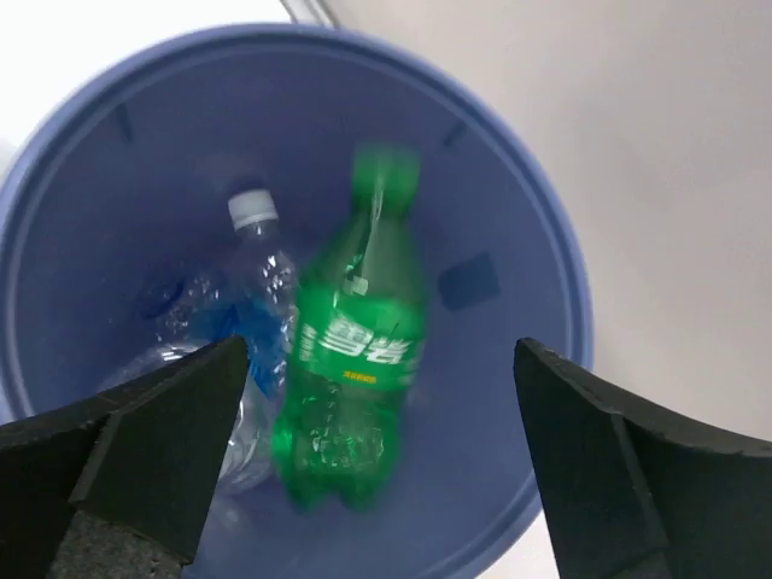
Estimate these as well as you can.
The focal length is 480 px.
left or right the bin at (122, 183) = Left.
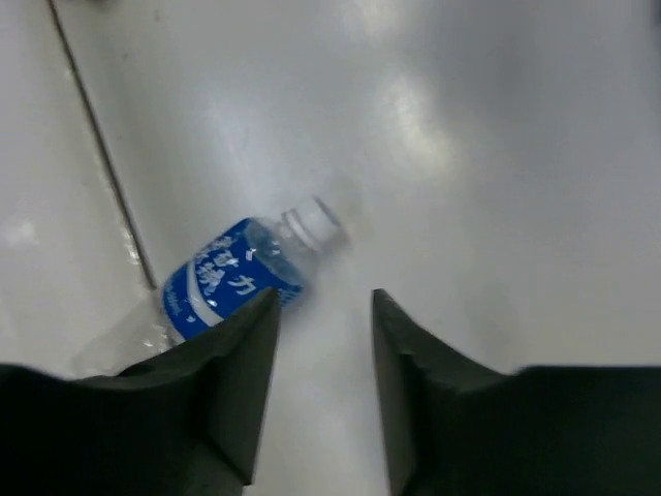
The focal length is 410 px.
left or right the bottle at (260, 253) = Left.
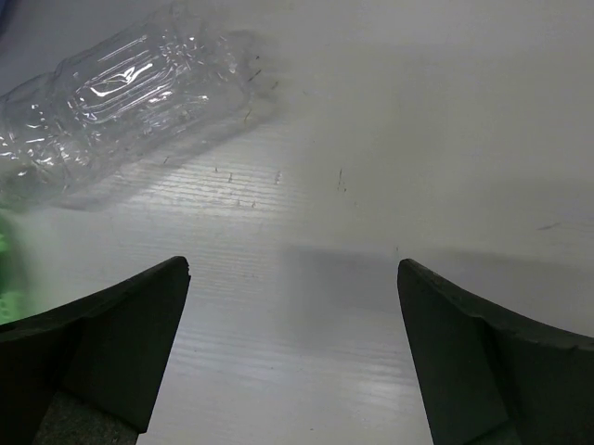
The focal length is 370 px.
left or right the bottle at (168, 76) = Left.
